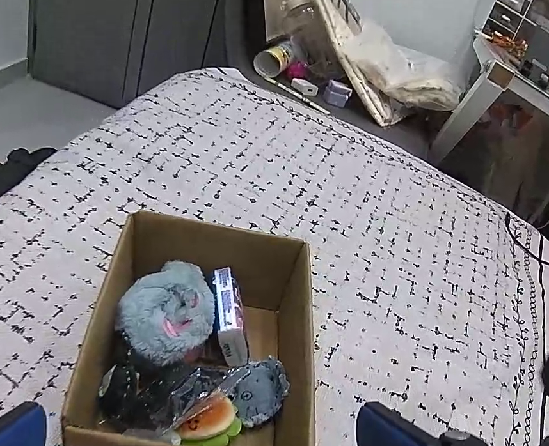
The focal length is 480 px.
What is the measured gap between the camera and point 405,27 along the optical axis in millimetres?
1121

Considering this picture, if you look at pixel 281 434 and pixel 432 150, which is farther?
pixel 432 150

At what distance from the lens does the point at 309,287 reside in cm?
35.7

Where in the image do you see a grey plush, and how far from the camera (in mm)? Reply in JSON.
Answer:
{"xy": [263, 391], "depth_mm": 346}

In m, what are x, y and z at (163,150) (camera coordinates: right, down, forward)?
(-0.140, -0.096, 0.599)

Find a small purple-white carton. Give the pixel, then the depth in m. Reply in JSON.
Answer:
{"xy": [231, 323], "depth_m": 0.358}

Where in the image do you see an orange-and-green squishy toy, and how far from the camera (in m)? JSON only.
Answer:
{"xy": [208, 420], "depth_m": 0.314}

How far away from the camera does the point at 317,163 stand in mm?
688

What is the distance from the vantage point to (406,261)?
57.8 cm

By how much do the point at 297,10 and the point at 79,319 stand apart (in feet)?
2.759

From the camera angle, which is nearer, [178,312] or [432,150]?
[178,312]

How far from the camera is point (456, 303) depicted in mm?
538

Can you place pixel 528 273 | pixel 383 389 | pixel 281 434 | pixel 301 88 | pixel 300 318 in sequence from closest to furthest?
1. pixel 281 434
2. pixel 300 318
3. pixel 383 389
4. pixel 528 273
5. pixel 301 88

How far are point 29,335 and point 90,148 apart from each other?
0.279 m

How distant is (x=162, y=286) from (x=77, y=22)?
1.403 m

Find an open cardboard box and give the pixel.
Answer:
(288, 314)

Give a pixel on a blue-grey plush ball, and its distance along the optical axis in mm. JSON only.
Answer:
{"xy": [167, 310], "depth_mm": 352}

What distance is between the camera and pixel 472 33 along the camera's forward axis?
41.62 inches

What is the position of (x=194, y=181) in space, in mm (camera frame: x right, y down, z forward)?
(-95, -50, 568)

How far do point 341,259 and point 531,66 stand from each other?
511mm

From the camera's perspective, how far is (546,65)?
692 mm

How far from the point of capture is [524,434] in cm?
43.1
